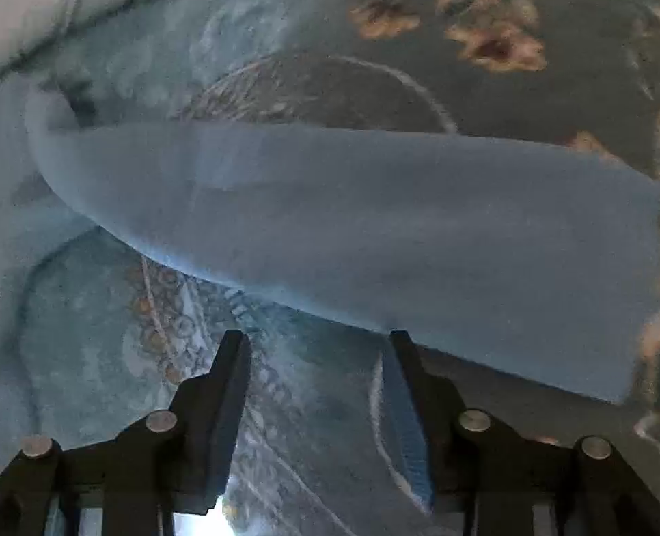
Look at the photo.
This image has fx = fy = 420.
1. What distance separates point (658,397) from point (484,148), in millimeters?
104 millimeters
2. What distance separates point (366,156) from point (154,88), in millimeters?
125 millimeters
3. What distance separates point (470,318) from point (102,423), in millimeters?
162 millimeters
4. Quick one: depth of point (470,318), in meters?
0.13 meters
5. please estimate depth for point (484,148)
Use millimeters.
122 millimeters
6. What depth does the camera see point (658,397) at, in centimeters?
11 centimeters
